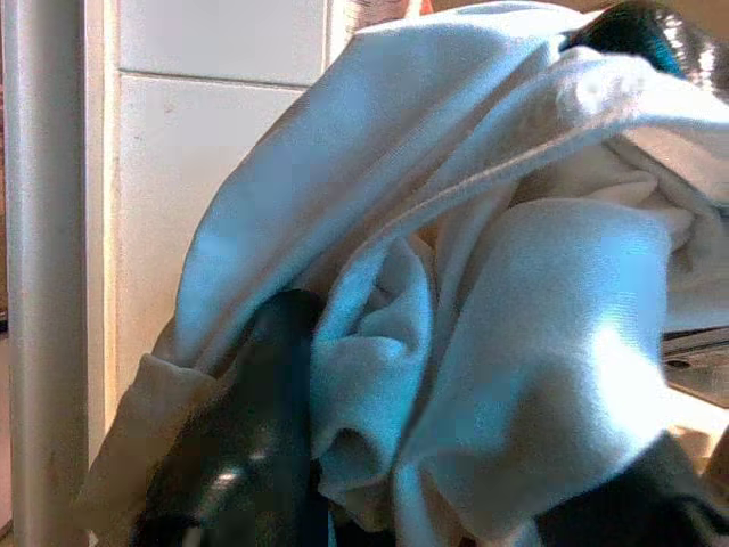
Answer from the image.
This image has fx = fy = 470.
[request] Identify the one closer to the camera: the cloth @ [478, 295] or pixel [247, 282].
A) pixel [247, 282] B) the cloth @ [478, 295]
[reply] B
[request] Check: pixel [435, 508] nearer than 1.5 in to camera?
A) No B) Yes
[reply] A
[request] What is the distance between the camera and pixel [485, 83]?
A) 2 in B) 12 in C) 3 in D) 6 in
[reply] C
[request] the depth at pixel [271, 316]?
A) 3 in B) 6 in C) 10 in D) 2 in
[reply] A
[request] Report the depth value at pixel [363, 488]. A rough figure will do.
[reply] 3 in
[request] what depth is pixel [379, 51] at
A) 2 in B) 3 in
[reply] B
[request] Checking: how far is pixel [260, 310] from my camera right now?
A) 3 in B) 2 in C) 14 in D) 7 in
[reply] A
